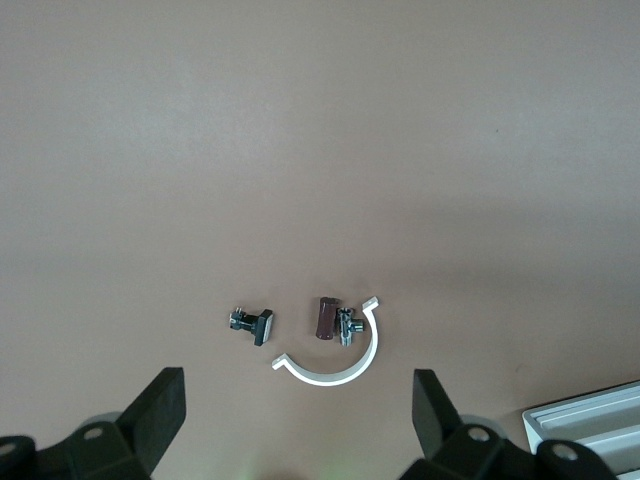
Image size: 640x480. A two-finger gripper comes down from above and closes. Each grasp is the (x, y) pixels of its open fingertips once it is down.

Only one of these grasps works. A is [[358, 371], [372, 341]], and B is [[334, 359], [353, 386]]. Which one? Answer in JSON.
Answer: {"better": "B", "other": "too_narrow"}

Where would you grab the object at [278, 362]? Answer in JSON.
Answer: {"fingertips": [[354, 348], [371, 369]]}

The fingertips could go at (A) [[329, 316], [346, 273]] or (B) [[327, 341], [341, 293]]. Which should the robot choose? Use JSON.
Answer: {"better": "B", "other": "finger_hits_object"}

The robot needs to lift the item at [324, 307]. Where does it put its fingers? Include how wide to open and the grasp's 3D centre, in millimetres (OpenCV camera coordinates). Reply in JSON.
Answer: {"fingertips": [[329, 341], [346, 302]], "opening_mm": 71, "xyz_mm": [23, 123, 616]}

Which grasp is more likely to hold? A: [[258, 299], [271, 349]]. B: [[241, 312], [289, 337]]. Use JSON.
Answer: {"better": "A", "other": "slips"}

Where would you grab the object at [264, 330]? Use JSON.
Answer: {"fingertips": [[255, 301], [256, 348]]}

